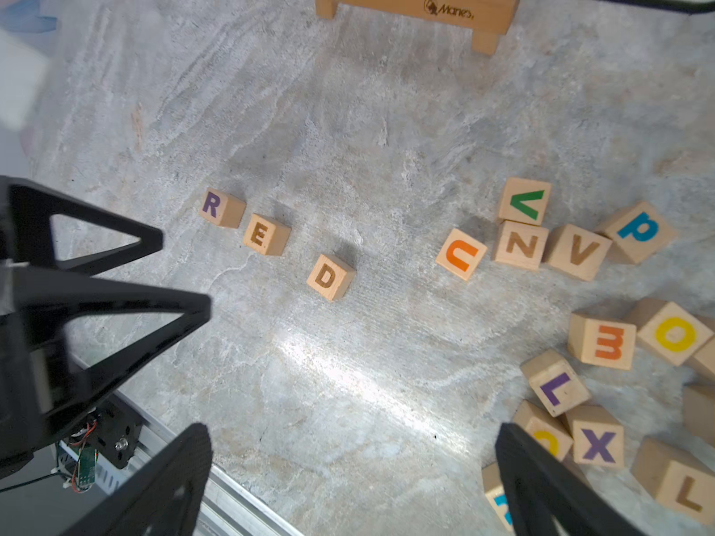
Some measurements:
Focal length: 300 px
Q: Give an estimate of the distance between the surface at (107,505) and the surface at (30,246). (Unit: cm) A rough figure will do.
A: 19 cm.
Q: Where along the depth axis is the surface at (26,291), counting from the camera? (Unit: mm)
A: 102 mm.
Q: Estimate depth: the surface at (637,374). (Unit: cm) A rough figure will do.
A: 22 cm.
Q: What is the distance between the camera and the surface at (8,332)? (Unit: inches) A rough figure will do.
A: 4 in.
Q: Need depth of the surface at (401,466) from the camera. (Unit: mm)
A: 280 mm.
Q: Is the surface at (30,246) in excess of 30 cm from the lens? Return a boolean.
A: False
